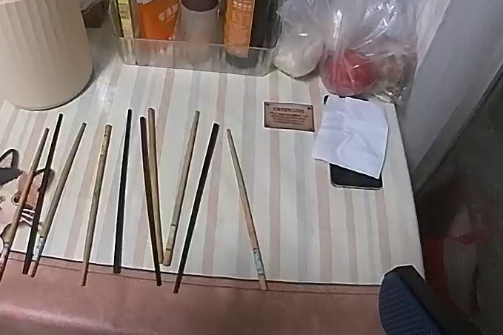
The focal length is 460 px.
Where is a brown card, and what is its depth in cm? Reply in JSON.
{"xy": [279, 114], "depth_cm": 66.0}
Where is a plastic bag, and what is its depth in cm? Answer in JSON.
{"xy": [345, 10], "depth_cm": 62.1}
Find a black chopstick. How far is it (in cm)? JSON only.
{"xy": [201, 184], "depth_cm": 58.7}
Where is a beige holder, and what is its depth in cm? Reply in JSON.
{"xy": [24, 1], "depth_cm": 50.9}
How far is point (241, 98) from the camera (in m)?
0.677
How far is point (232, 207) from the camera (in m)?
0.569
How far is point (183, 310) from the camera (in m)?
0.487
